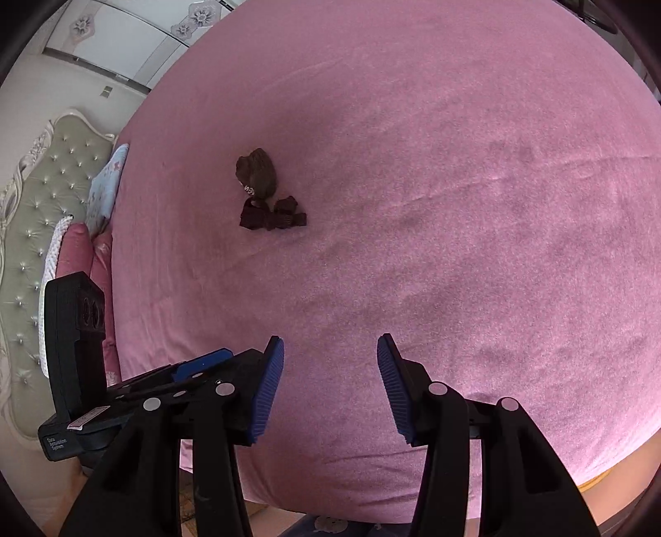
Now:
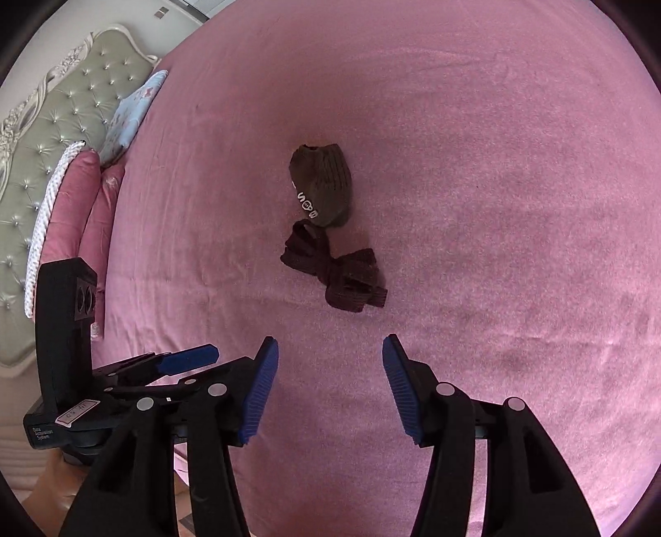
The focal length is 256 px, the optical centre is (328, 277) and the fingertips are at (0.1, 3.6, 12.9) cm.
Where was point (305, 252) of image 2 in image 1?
[252, 213]
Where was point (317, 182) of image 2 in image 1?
[253, 174]
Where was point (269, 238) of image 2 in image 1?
[233, 223]
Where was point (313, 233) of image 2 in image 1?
[257, 204]
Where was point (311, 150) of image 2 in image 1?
[246, 157]
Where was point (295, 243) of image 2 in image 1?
[246, 210]
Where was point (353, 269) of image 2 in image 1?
[280, 207]
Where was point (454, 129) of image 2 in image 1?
[329, 109]
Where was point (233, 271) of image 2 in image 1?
[214, 256]
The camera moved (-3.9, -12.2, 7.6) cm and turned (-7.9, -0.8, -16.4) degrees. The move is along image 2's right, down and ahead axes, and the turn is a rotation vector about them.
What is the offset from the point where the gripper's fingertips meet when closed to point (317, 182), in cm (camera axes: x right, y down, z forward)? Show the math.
Same point in image 1: (253, 174)
Lens distortion: too large to triangulate
Depth ~ 22.4 cm
Right of the camera ~ -1.1 cm
Down from the camera ~ -8.8 cm
From the fingertips = (right, down, depth) - fingertips = (-1.1, -8.8, 22.4) - (0.1, 3.6, 12.9) = (-1.2, -12.4, 9.5) cm
Between the fingers? no
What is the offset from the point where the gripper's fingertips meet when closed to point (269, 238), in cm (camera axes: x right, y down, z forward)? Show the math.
Same point in image 1: (233, 223)
Lens distortion: too large to triangulate
Depth ~ 26.2 cm
Right of the camera ~ -6.2 cm
Down from the camera ~ -4.1 cm
From the fingertips = (right, down, depth) - fingertips = (-6.2, -4.1, 26.2) - (0.1, 3.6, 12.9) = (-6.3, -7.7, 13.3) cm
Between the fingers? no
